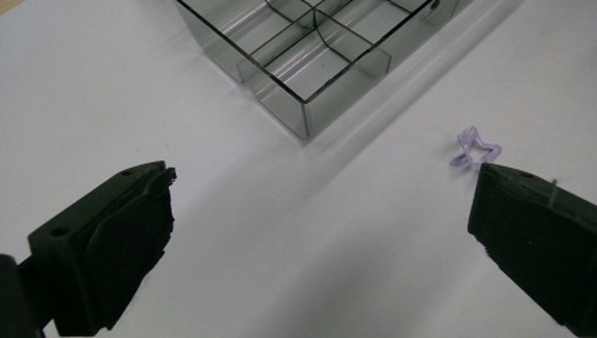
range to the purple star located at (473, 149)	6.5 inches
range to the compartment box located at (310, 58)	8.0 inches
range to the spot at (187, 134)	7.6 inches
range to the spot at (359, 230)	6.1 inches
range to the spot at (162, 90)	8.3 inches
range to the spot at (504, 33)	7.6 inches
